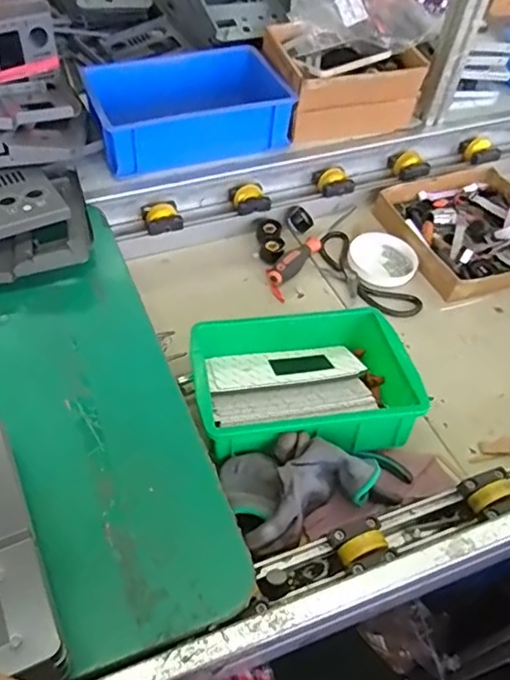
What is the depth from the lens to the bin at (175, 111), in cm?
90.8
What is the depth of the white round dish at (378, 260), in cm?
86.0
